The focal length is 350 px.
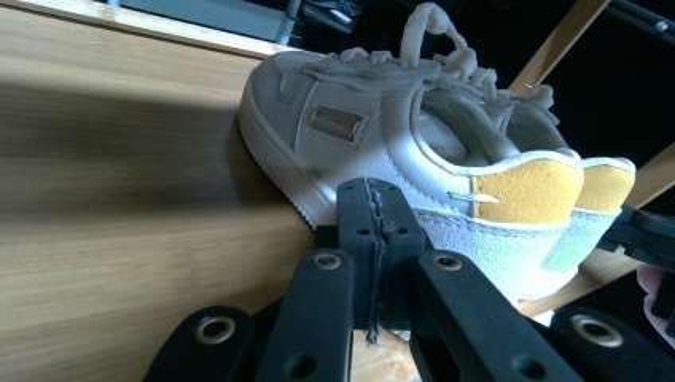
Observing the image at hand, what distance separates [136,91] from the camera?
6.22 inches

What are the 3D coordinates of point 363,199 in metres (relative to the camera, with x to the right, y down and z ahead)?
(0.007, 0.002, 0.093)

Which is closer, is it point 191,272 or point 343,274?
point 343,274

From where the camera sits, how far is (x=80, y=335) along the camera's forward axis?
0.278 ft

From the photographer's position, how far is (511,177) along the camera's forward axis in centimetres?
12.2

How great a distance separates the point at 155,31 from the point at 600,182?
24.0cm

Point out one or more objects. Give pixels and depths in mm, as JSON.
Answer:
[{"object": "wooden shelf", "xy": [120, 198], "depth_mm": 116}]

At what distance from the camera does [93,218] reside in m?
0.107

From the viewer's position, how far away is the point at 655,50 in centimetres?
85.7

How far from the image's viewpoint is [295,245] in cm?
13.3

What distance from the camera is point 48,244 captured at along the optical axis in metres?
0.096

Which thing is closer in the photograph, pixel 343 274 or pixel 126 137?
pixel 343 274

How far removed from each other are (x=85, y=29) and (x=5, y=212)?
121mm

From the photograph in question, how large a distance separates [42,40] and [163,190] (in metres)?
0.101

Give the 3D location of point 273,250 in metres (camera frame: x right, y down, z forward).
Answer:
(-0.024, 0.022, 0.128)

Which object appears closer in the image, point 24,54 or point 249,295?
point 249,295

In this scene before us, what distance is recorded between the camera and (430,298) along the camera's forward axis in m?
0.064

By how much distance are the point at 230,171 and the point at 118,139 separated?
0.043 m
